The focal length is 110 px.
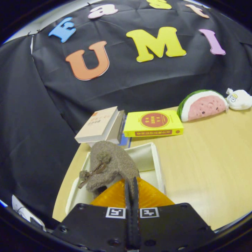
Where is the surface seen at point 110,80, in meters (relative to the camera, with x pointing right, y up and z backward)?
(-0.113, 0.365, -0.732)

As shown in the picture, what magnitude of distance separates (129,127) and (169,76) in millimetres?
513

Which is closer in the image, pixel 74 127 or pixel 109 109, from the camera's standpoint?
pixel 109 109

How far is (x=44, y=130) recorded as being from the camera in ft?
2.34

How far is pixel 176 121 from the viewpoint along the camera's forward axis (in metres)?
0.49

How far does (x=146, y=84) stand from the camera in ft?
2.36

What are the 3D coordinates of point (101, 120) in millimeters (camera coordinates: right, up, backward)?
(-126, 34, -572)

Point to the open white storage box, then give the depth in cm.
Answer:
(156, 164), 21.2 cm

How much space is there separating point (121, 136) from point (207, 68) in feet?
2.73

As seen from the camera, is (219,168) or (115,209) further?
(219,168)

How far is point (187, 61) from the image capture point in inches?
22.46

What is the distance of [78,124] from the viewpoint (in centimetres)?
95.1

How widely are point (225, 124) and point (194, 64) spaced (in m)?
0.53

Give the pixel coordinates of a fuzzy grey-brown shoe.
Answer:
[111,166]

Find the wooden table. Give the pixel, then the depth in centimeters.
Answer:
(223,164), 24.7 centimeters

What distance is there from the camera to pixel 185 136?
446 millimetres

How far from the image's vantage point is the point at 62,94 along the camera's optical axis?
795mm

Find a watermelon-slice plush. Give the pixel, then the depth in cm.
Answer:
(202, 105), 44.6 cm

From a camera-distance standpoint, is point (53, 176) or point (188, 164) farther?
point (53, 176)

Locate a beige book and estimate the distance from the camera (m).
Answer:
[99,124], 0.543 m

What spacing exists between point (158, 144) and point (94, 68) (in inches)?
27.82

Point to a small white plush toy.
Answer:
(240, 99)

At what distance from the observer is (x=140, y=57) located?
0.61 meters
